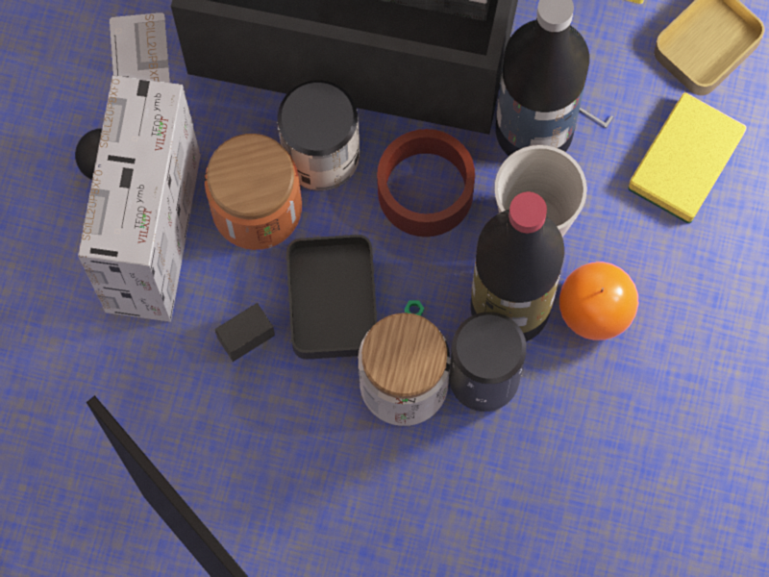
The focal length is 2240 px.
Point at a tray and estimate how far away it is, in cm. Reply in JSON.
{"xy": [708, 42], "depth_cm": 218.5}
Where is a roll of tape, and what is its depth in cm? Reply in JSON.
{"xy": [433, 146], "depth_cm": 213.8}
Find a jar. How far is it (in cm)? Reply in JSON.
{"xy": [253, 191], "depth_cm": 204.0}
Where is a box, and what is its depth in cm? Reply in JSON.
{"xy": [140, 198], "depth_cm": 194.8}
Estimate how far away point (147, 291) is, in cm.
201.9
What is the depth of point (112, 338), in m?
2.111
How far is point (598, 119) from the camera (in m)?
2.164
